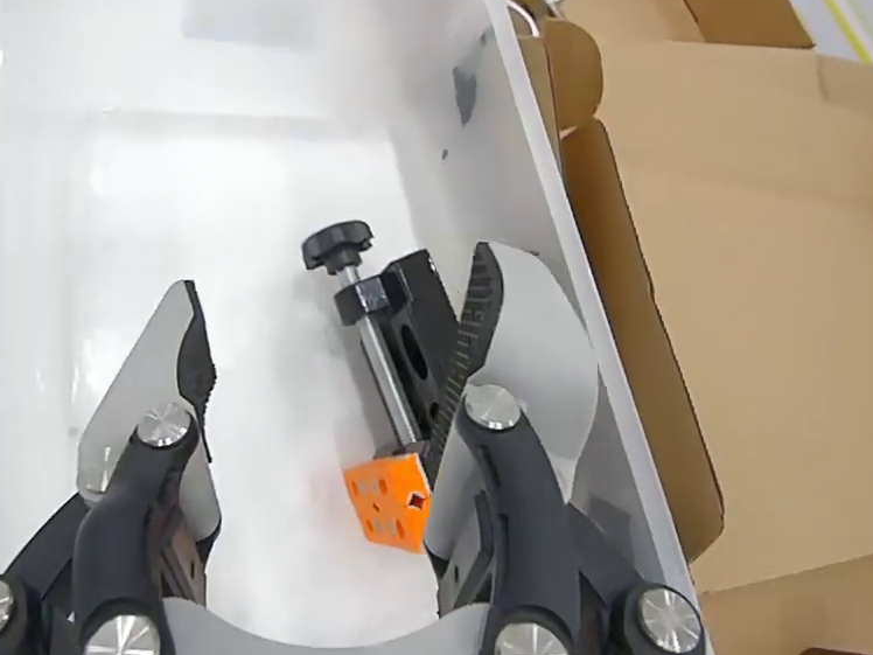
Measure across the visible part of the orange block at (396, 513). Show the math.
True size ≈ 3.7 cm
Edge pixels: (377, 458), (409, 552)
Size in pixels = √((409 − 377)² + (552 − 458)²) = 99 px
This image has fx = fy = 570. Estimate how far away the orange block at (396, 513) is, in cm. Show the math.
Depth = focal length × true size / size in pixels = 570 × 3.7 / 99 = 21.3 cm
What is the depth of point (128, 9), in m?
0.23
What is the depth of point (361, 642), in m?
0.22
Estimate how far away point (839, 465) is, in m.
0.25
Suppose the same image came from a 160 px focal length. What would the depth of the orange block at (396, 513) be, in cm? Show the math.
Depth = focal length × true size / size in pixels = 160 × 3.7 / 99 = 6.0 cm
